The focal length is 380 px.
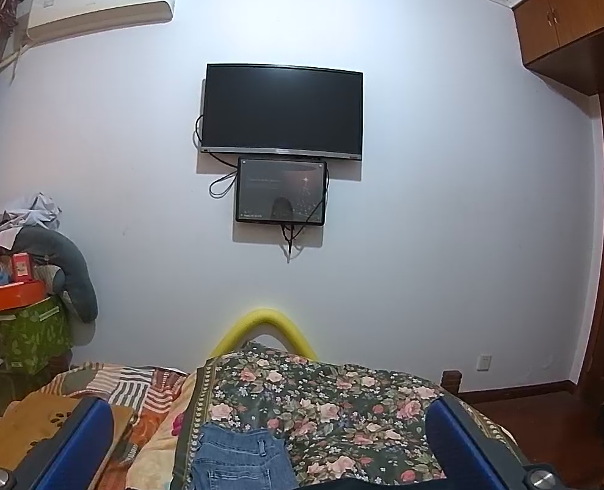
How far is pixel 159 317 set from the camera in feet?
5.559

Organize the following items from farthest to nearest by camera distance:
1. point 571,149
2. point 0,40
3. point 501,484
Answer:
point 571,149, point 0,40, point 501,484

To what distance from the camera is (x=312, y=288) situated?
5.820 feet

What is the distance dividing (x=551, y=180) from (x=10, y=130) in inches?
121.07

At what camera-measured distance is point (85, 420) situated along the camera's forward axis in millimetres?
84

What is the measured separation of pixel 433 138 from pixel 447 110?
0.195 metres

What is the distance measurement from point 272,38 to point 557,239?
1948mm

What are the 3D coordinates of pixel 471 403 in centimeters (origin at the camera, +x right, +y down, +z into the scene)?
(102.7, 89.5, 191.6)

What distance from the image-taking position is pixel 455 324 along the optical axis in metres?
1.887

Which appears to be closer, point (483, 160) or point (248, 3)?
point (248, 3)

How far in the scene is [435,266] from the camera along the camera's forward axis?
1.839 metres

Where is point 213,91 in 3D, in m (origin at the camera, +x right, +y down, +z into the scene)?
(-0.385, -0.712, 1.584)

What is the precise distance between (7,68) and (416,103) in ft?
7.378

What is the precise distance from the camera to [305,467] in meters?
0.619

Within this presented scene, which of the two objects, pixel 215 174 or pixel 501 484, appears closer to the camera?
pixel 501 484

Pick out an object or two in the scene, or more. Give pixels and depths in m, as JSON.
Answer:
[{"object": "air conditioner", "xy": [100, 2], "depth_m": 1.401}, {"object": "floral bedspread", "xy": [328, 418], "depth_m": 0.818}, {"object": "pale wall", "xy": [421, 204], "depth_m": 1.802}, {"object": "smaller screen", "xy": [280, 199], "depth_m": 1.648}, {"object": "dark television", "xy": [282, 106], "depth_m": 1.619}]

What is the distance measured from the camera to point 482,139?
1.811 metres

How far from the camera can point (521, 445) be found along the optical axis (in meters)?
1.448
